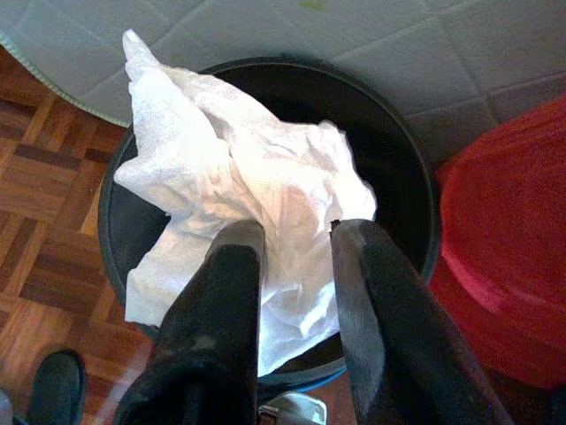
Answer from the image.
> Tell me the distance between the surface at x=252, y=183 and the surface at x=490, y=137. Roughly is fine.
235 mm
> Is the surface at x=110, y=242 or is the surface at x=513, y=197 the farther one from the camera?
the surface at x=110, y=242
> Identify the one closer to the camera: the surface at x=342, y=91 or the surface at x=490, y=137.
the surface at x=490, y=137
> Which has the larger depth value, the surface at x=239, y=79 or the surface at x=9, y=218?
the surface at x=9, y=218
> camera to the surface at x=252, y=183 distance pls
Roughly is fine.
110 mm
